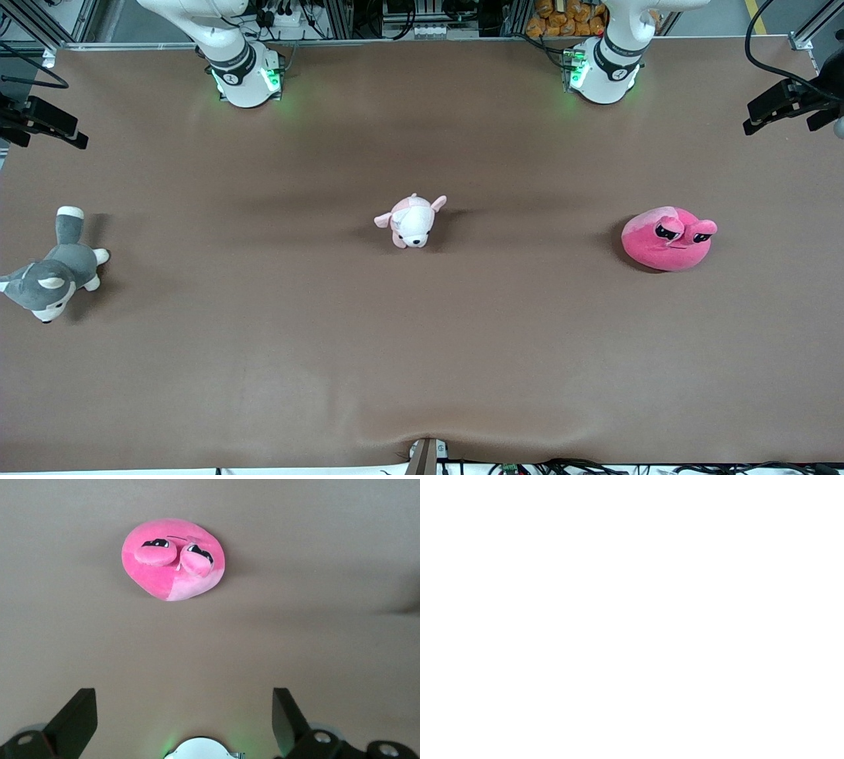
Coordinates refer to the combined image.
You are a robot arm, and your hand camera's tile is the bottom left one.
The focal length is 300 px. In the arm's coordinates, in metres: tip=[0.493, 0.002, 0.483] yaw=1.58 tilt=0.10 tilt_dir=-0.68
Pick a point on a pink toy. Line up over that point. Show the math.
Pink toy: at (175, 558)
Spot straight below the gripper: (213, 587)
Error right in the image ≈ -0.049 m
Error up in the image ≈ 0.067 m
Image right, in the arm's axes = (cos(yaw), sin(yaw)) = (cos(1.58), sin(1.58)) = (-0.009, 1.000)
Image up, in the arm's axes = (-sin(yaw), cos(yaw)) = (-1.000, -0.009)
Move = error right × image right + error up × image up = -0.049 × (-0.009, 1.000) + 0.067 × (-1.000, -0.009) = (-0.067, -0.050) m
Goal = tip + move = (0.493, 0.002) + (-0.067, -0.050) = (0.426, -0.048) m
Length of the move = √((-0.067)² + (-0.050)²) = 0.084 m
Lined up to begin with (within 0.02 m)? 0.084 ≥ 0.02, so no
